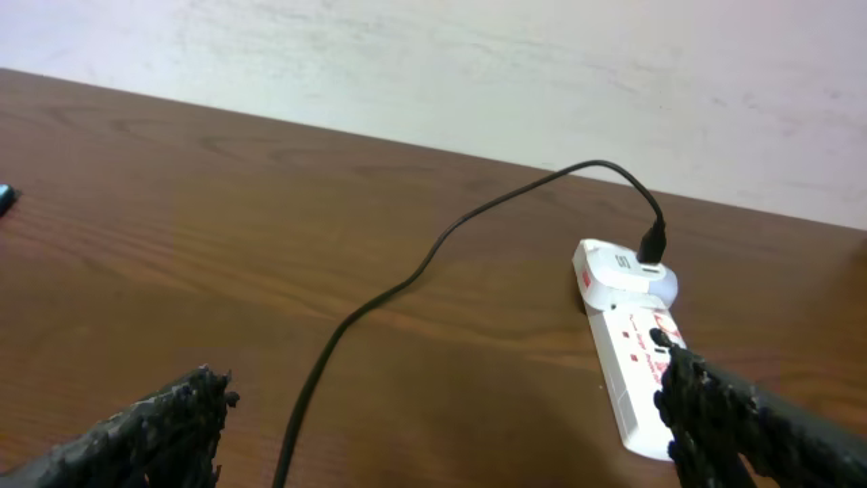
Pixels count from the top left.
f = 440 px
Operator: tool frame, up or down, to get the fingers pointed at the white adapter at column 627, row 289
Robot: down
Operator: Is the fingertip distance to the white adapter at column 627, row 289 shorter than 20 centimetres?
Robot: nope
